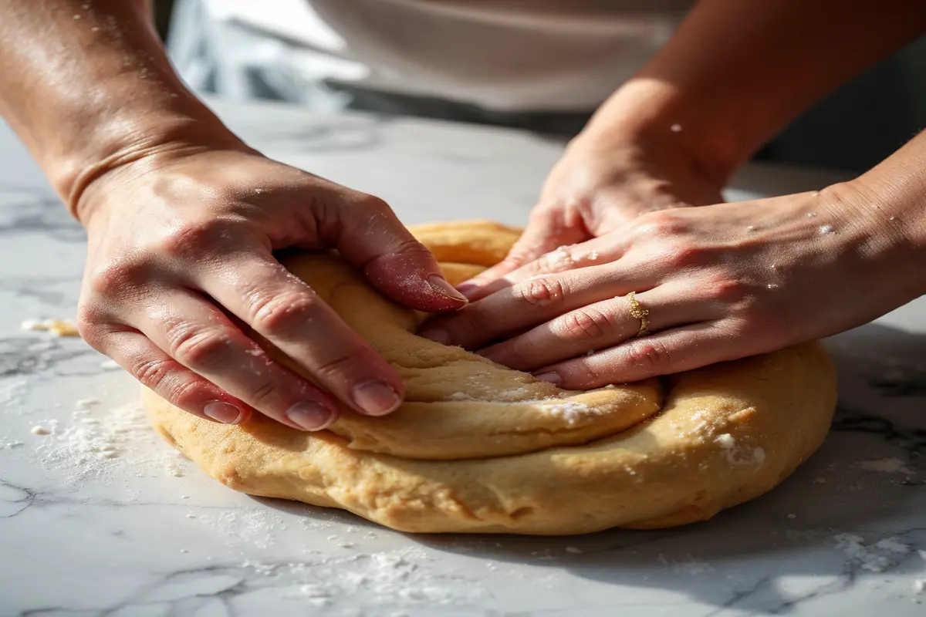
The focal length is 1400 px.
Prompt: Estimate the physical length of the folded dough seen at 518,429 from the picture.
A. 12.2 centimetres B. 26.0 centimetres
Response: B

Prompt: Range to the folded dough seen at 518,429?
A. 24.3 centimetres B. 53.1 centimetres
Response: B

